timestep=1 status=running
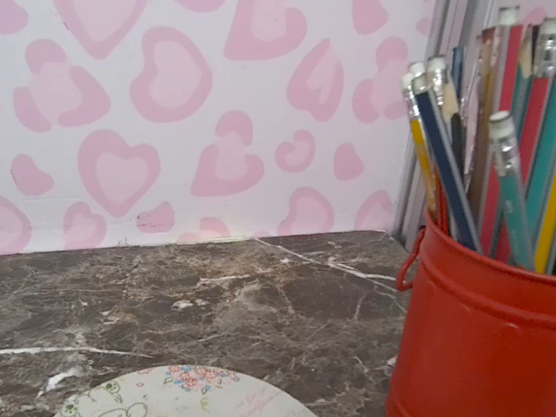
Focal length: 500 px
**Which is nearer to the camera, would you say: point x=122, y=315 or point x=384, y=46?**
point x=122, y=315

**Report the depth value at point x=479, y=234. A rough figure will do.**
roughly 22 cm

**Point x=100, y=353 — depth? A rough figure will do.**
roughly 31 cm

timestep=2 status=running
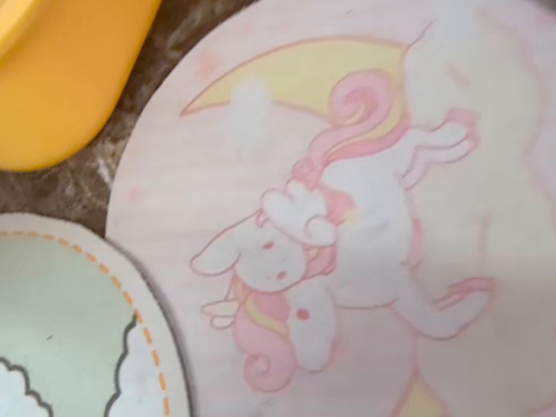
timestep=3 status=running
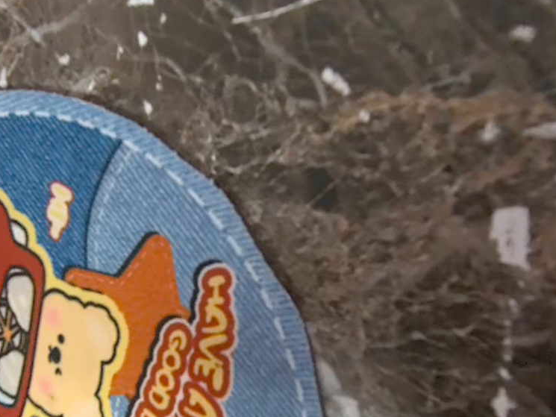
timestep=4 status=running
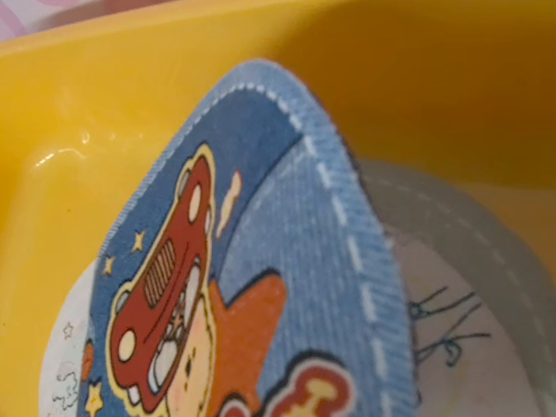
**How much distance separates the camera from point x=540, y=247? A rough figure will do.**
roughly 17 cm

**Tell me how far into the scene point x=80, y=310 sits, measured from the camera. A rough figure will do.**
roughly 24 cm

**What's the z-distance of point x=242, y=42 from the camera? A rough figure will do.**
roughly 18 cm

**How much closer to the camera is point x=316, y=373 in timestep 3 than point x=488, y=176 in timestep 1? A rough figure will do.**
10 cm

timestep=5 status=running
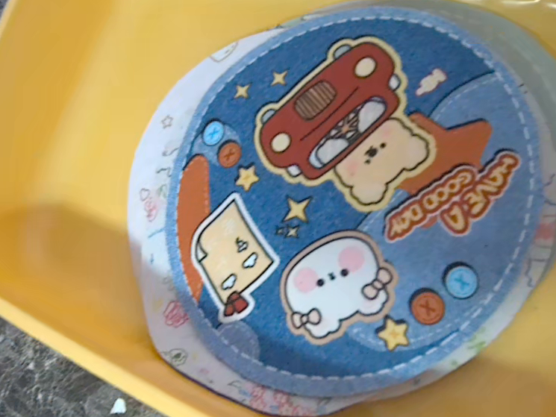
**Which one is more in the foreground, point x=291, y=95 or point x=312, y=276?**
point x=312, y=276

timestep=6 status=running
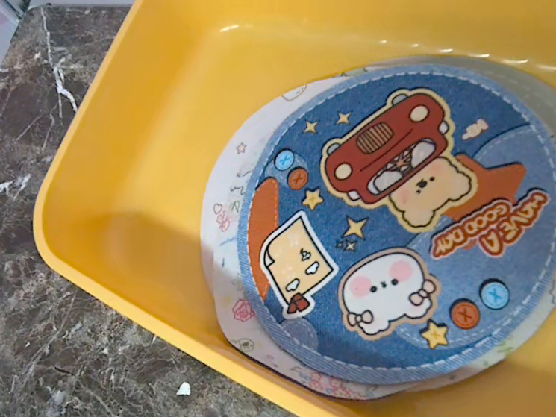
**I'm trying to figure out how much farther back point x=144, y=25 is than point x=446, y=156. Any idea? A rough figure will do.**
roughly 8 cm

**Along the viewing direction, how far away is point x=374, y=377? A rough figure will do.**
roughly 26 cm

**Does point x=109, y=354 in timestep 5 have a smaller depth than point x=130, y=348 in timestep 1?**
yes

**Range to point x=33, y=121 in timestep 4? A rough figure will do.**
roughly 28 cm

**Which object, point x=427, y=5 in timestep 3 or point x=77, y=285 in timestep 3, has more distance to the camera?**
point x=77, y=285 in timestep 3

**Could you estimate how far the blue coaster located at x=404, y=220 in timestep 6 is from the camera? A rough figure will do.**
roughly 29 cm

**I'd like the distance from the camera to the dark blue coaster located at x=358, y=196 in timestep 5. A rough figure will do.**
roughly 25 cm

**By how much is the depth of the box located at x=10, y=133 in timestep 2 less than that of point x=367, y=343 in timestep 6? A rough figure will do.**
10 cm

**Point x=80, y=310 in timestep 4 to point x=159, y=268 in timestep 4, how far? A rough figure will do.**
roughly 13 cm

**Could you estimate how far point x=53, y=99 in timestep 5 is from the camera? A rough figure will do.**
roughly 34 cm

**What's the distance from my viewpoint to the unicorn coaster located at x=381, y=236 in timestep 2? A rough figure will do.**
roughly 17 cm

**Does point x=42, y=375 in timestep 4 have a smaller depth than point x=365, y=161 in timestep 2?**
no

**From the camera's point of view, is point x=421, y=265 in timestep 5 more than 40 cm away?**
no

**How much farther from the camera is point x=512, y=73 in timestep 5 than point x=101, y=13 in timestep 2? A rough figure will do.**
8 cm

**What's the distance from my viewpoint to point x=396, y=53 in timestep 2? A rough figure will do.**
roughly 20 cm

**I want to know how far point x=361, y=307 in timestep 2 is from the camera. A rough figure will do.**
roughly 16 cm

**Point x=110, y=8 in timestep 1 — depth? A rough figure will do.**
roughly 43 cm

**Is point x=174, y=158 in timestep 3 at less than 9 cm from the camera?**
no

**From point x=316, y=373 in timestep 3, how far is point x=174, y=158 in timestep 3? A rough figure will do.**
roughly 6 cm

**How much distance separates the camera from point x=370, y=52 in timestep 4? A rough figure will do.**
roughly 16 cm

